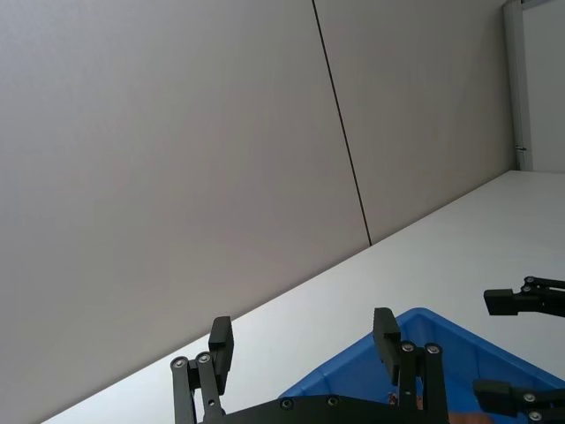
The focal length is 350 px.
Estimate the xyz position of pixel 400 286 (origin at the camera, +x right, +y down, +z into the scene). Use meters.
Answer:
(0.169, 0.116, 0.504)

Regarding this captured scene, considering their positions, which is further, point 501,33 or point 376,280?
point 501,33

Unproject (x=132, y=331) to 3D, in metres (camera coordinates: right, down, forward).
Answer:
(-0.208, 0.171, 0.475)

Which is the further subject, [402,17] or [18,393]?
[402,17]

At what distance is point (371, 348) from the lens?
0.315m

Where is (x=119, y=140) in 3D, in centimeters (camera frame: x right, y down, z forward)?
(-21.1, -8.4, 44.4)

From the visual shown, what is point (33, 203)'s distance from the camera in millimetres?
410

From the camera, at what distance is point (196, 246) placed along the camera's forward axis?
1.642 feet

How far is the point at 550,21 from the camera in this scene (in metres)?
0.607

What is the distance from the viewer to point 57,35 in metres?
0.401

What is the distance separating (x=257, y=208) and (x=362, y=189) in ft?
0.659

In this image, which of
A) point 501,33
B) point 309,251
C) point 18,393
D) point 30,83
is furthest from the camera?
point 501,33

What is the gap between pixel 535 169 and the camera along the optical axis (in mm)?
718

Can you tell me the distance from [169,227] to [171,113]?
154mm

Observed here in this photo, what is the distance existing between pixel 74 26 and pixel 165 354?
0.443 metres

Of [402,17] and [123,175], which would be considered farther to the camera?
[402,17]

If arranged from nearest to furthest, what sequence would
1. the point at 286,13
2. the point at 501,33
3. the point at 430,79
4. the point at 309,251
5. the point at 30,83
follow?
the point at 30,83, the point at 286,13, the point at 309,251, the point at 430,79, the point at 501,33

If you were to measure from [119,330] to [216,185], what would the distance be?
0.238m

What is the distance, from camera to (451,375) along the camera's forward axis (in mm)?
327

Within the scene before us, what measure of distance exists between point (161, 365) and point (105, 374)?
74 millimetres

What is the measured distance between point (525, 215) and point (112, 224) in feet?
2.137

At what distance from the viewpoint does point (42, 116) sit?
40.6 centimetres

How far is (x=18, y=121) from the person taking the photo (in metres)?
0.396
